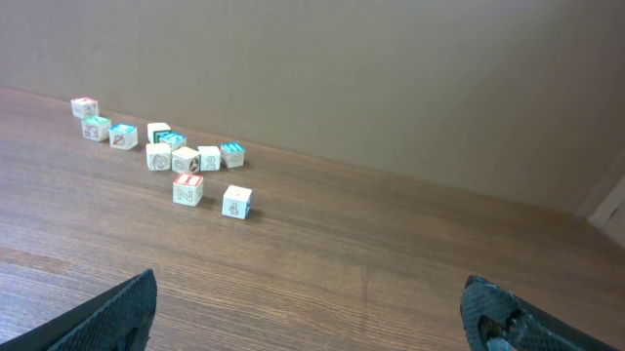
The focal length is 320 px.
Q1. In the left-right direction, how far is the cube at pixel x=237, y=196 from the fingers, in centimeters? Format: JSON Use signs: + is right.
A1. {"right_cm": -9.2}

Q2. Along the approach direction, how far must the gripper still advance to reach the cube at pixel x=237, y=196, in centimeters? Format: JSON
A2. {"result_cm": 27.8}

